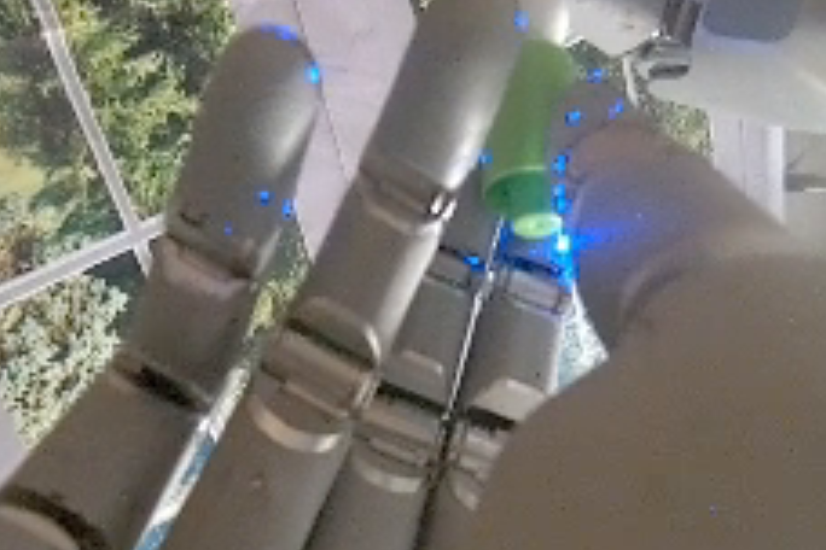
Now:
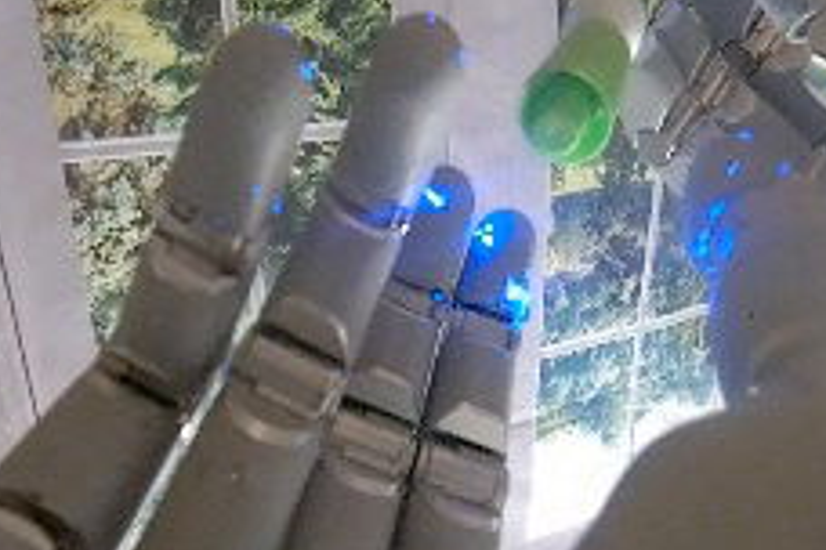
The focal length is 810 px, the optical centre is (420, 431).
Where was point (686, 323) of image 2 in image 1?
hidden
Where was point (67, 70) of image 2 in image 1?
out of view
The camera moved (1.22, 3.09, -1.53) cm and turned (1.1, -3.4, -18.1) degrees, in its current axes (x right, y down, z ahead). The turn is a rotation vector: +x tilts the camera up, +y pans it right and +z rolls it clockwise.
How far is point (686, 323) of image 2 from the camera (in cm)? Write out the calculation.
Same point in image 1: hidden, so can't triangulate
Depth by eye ≈ 83.7 cm
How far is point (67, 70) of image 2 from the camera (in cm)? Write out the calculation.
Same point in image 1: out of view, so can't triangulate
Depth by eye ≈ 48.1 cm
